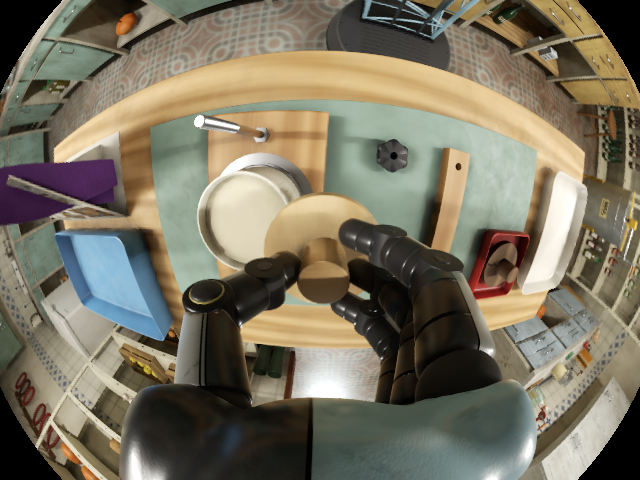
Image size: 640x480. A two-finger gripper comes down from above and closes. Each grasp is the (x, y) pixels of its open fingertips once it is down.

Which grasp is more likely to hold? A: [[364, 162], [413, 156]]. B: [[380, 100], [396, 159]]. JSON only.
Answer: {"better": "A", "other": "finger_hits_object"}

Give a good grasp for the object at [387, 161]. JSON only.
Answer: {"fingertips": [[388, 178], [389, 132]]}

